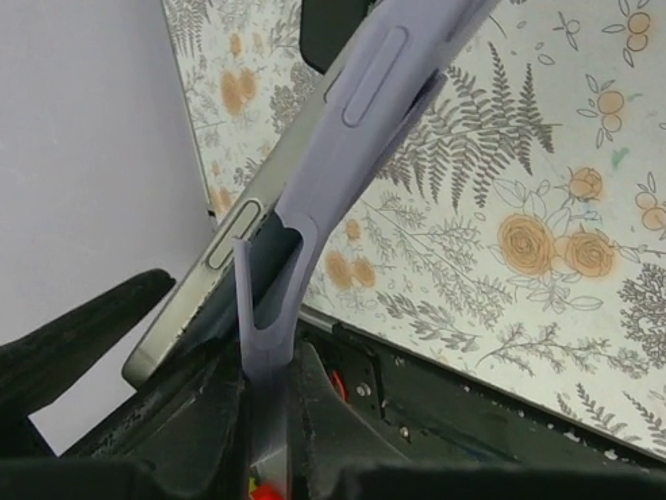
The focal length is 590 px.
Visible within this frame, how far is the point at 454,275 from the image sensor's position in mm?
427

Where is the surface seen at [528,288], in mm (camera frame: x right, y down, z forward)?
(121, 25, 377)

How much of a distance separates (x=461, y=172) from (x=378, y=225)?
10.4 centimetres

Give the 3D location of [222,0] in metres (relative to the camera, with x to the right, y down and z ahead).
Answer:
(-0.107, -0.238, 0.562)

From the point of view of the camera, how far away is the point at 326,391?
0.341 ft

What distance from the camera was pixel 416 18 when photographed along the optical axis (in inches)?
3.95

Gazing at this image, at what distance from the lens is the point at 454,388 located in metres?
0.464

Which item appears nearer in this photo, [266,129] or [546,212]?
[546,212]

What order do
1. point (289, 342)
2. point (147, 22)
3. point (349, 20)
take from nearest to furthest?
point (289, 342)
point (349, 20)
point (147, 22)

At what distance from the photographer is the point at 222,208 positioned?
72.4cm

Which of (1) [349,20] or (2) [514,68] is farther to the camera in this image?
(1) [349,20]

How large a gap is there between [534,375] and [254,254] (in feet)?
1.080

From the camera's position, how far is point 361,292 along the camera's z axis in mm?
530

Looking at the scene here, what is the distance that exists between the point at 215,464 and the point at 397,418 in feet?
1.637

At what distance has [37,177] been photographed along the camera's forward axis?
0.705m

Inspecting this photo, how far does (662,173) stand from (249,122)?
399 mm

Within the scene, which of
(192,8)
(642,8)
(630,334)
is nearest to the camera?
(642,8)

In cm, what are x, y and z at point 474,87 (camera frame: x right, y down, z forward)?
(8.3, -9.6, 36.1)

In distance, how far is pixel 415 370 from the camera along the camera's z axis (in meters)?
0.499

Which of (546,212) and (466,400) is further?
(466,400)

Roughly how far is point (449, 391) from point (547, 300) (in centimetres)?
13.7

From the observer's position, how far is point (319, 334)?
603 mm

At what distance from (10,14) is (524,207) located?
0.628 meters
